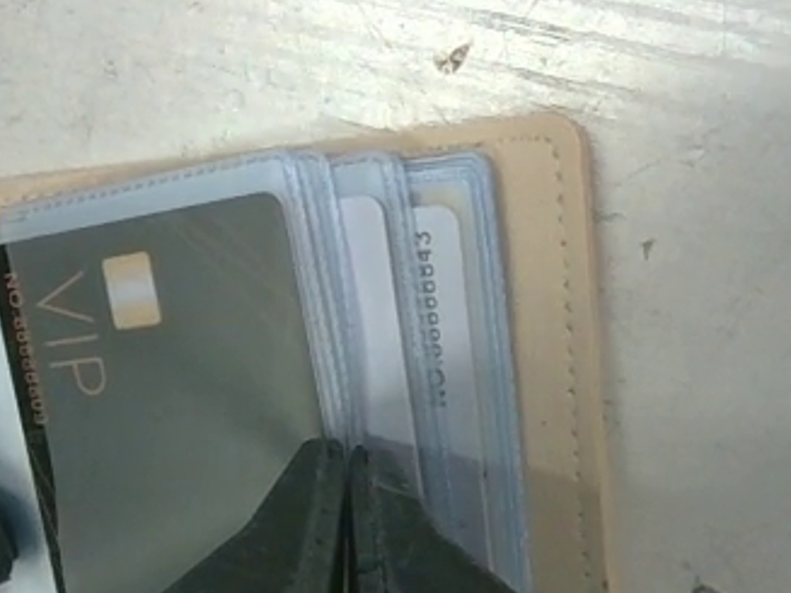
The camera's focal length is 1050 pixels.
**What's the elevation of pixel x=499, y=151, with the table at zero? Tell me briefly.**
It's 0 mm up.

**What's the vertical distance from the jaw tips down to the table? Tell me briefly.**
The drop is 16 mm.

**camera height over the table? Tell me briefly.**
It's 153 mm up.

